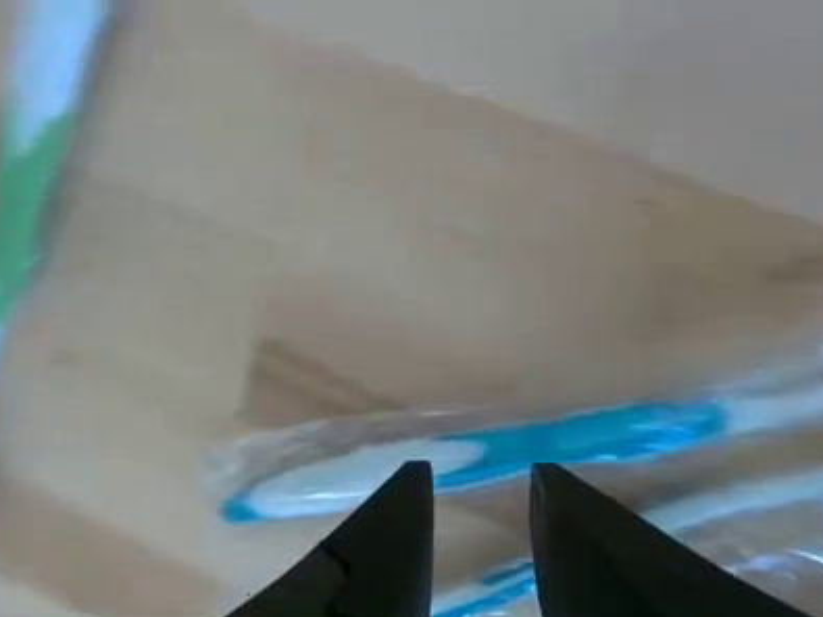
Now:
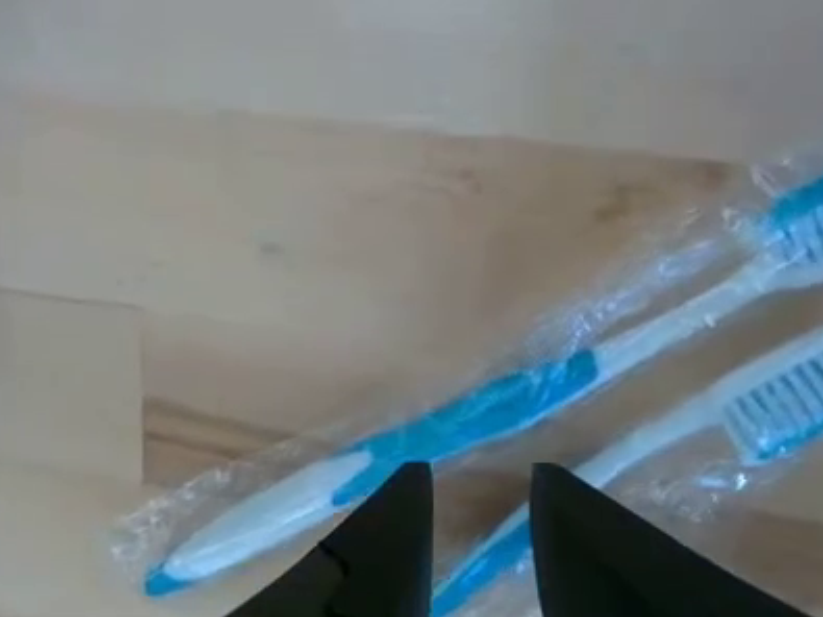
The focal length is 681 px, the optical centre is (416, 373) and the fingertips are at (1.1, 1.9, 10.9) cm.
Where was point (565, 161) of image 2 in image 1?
[763, 221]
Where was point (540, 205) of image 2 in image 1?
[722, 255]
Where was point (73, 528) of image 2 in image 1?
[163, 441]
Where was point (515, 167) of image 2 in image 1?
[703, 211]
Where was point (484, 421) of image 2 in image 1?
[603, 443]
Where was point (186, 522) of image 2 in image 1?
[277, 462]
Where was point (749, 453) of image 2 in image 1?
out of view
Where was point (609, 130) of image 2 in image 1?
[819, 203]
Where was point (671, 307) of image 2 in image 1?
[819, 384]
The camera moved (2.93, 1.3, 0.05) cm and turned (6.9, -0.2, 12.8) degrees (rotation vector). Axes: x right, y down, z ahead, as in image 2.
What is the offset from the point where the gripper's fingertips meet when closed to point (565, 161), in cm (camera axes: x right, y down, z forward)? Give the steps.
Same point in image 1: (763, 221)
Lens distortion: small
Corrected for the turn = (763, 221) rotated by (-6.9, 0.2, -12.8) degrees = (725, 233)
Disparity in x = 725 - 565 = 160 px
Pixels from centre = 725 - 416 = 309 px
Depth = (focal length * move right - pixels from centre * move ahead) / disparity = (681 * 2.93 - 309 * 0.05) / 160 = (1995.33 - 15.45) / 160 = 1979.88 / 160 = 12.4 cm
Right of the camera = (x - centre x) * depth / focal length = (565 - 416) * 12.4 / 681 = 2.7 cm
Down from the camera = (y - centre y) * depth / focal length = (161 - 373) * 12.4 / 681 = -3.9 cm
Offset = (right, down, depth) - fingertips = (2.7, -3.9, 12.4) - (1.1, 1.9, 10.9) = (1.6, -5.8, 1.5) cm
Is that point where the fingertips would close? no
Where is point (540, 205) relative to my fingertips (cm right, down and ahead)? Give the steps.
Same point in image 1: (722, 255)
Lens distortion: small
Corrected for the turn = (722, 255) rotated by (-6.9, 0.2, -12.8) degrees = (695, 274)
Disparity in x = 695 - 540 = 155 px
Pixels from centre = 695 - 416 = 279 px
Depth = (focal length * move right - pixels from centre * move ahead) / disparity = (681 * 2.93 - 279 * 0.05) / 155 = (1995.33 - 13.95) / 155 = 1981.38 / 155 = 12.8 cm
Right of the camera = (x - centre x) * depth / focal length = (540 - 416) * 12.8 / 681 = 2.3 cm
Down from the camera = (y - centre y) * depth / focal length = (205 - 373) * 12.8 / 681 = -3.2 cm
Offset = (right, down, depth) - fingertips = (2.3, -3.2, 12.8) - (1.1, 1.9, 10.9) = (1.2, -5.1, 1.9) cm
Is that point where the fingertips would close? no
